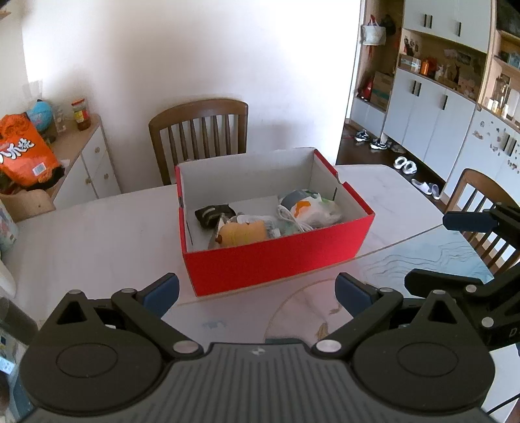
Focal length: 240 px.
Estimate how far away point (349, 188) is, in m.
0.384
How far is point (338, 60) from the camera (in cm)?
100.9
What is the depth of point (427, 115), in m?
1.702
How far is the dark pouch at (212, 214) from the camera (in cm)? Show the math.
True size ≈ 6.4 cm
Edge pixels: (199, 222), (228, 205)
Size in pixels = sqrt((228 - 199)^2 + (222 - 205)^2) = 34 px
Distance = focal length * true size / size in pixels = 240 * 6.4 / 34 = 45.2 cm
